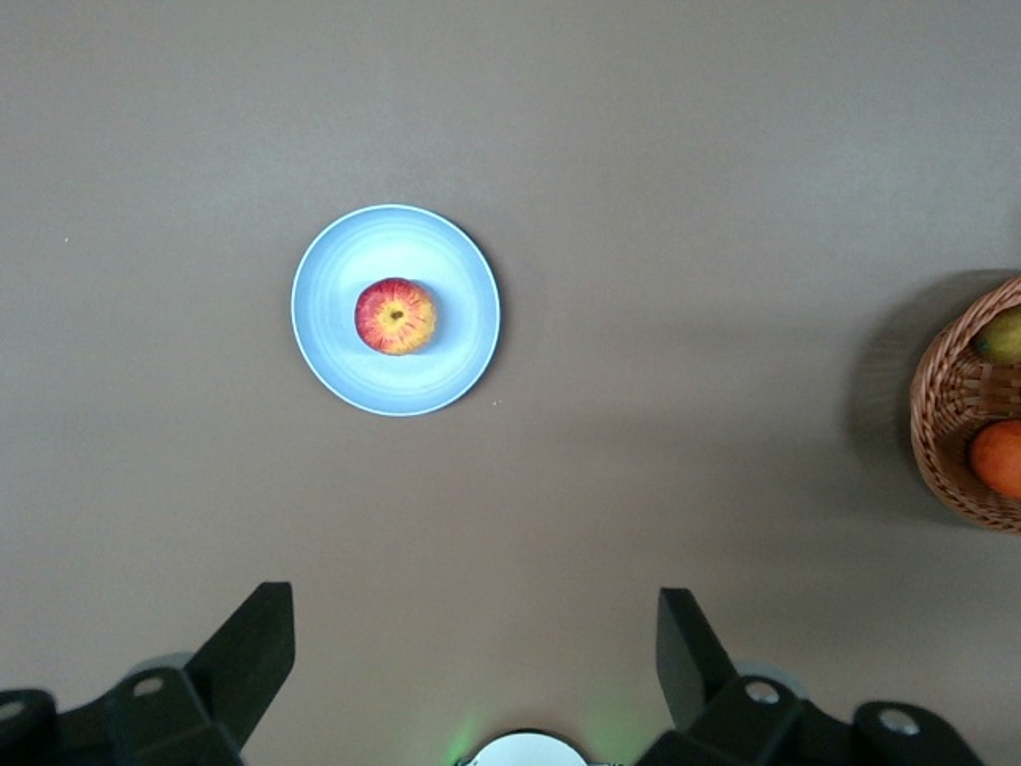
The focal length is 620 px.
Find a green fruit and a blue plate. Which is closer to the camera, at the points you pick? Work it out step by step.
Green fruit: at (997, 342), depth: about 53.2 cm
Blue plate: at (377, 243), depth: about 58.6 cm
Depths: 53.2 < 58.6
Answer: green fruit
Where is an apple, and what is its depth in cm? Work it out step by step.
Position in the image: (394, 310)
Edges: (354, 316), (434, 316)
Size in the image = 434 - 354 = 80 px
Real size: about 6.9 cm
Depth = focal length * real size / size in the image = 620 * 6.9 / 80 = 53.5 cm
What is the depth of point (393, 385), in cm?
61.0
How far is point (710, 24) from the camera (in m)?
0.54
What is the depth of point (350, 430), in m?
0.64
